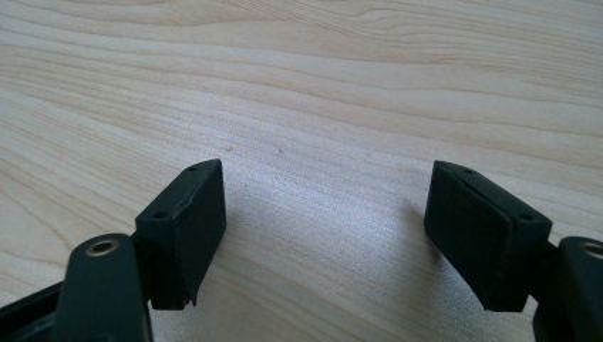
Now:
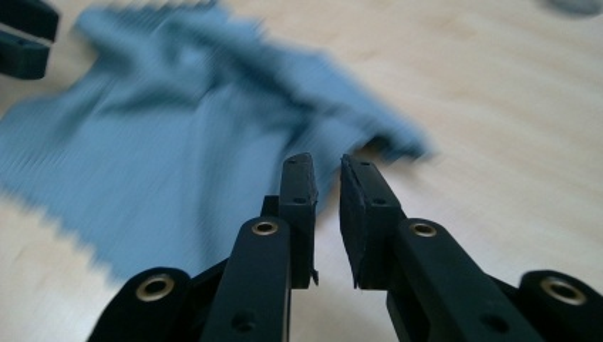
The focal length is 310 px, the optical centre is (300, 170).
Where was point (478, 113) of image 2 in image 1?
out of view
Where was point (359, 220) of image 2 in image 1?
on the gripper
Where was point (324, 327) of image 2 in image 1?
[128, 71]
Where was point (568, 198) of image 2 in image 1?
out of view
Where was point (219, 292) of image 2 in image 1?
on the gripper
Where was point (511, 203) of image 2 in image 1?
out of view
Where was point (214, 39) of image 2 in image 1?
out of view
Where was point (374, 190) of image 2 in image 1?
on the gripper
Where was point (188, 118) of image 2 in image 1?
out of view
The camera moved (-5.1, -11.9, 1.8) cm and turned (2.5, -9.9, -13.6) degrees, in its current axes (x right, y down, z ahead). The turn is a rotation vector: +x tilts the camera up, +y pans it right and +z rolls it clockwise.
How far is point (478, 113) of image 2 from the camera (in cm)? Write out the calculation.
Same point in image 1: out of view, so can't triangulate
Estimated depth: about 19.0 cm
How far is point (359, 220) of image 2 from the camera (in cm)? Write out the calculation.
Same point in image 1: it moves with the camera, so can't triangulate
Estimated depth: about 8.1 cm
